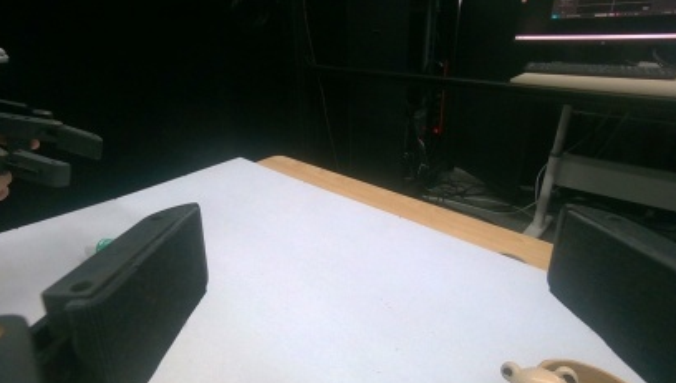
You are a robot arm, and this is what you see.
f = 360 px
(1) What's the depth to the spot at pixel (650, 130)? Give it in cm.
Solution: 163.0 cm
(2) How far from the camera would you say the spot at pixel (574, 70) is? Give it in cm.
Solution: 127.4 cm
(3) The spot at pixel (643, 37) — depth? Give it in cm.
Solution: 125.1 cm
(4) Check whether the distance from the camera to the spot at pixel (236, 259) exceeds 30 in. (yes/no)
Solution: no
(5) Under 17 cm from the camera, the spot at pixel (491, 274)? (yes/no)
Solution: no
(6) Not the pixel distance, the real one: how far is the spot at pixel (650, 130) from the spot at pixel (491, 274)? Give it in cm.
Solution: 178.6 cm
